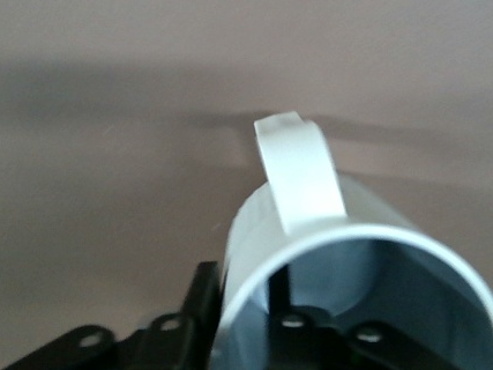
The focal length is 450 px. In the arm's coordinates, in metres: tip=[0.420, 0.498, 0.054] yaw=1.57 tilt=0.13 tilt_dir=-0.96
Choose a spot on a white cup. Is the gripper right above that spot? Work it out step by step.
White cup: at (361, 265)
Where the gripper would land: (244, 284)
Offset right in the image ≈ 0.047 m
Offset up in the image ≈ -0.013 m, ignoring height (the point only appears above the landing spot because of the viewpoint)
Image right, in the arm's axes = (cos(yaw), sin(yaw)) = (cos(1.57), sin(1.57)) = (0.001, 1.000)
Image up, in the arm's axes = (-sin(yaw), cos(yaw)) = (-1.000, 0.001)
Move = offset right × image right + offset up × image up = 0.047 × (0.001, 1.000) + (-0.013) × (-1.000, 0.001) = (0.013, 0.047) m
Goal = tip + move = (0.420, 0.498) + (0.013, 0.047) = (0.433, 0.545) m
Length of the move = √(0.013² + 0.047²) = 0.049 m
Lined up (within 0.02 m)? 0.049 ≥ 0.02, so no
